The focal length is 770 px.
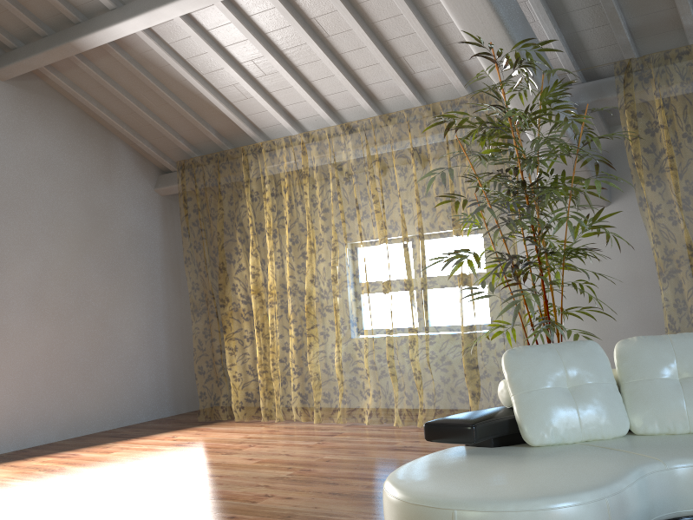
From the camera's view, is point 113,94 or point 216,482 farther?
point 113,94

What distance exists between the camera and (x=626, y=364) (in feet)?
11.0

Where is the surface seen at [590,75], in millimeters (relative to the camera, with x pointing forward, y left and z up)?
(5697, -1828, 1385)

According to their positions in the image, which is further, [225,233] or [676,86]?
[225,233]

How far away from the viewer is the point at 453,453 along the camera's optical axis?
3.20m

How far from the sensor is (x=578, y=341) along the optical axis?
11.2ft

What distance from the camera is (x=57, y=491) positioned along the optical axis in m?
4.86

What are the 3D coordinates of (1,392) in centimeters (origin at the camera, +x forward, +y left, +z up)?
(653, 289, -111)

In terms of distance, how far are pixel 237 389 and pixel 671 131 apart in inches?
689

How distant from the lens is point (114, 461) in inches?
226

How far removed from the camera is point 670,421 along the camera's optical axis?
126 inches

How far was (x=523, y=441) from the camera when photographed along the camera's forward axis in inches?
133

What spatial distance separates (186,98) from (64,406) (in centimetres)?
299

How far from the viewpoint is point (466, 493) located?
2.56 metres

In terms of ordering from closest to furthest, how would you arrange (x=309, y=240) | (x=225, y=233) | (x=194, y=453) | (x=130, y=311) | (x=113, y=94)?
(x=194, y=453), (x=113, y=94), (x=130, y=311), (x=225, y=233), (x=309, y=240)

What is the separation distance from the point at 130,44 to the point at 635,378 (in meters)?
4.91

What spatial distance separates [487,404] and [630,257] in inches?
290

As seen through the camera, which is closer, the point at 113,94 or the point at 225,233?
the point at 113,94

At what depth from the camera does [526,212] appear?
4.29m

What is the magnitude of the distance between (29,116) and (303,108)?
2.49m

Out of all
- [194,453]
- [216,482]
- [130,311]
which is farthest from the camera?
[130,311]

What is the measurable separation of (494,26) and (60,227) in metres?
4.48

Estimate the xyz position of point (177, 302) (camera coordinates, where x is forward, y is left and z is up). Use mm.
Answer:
(8262, 1804, -452)
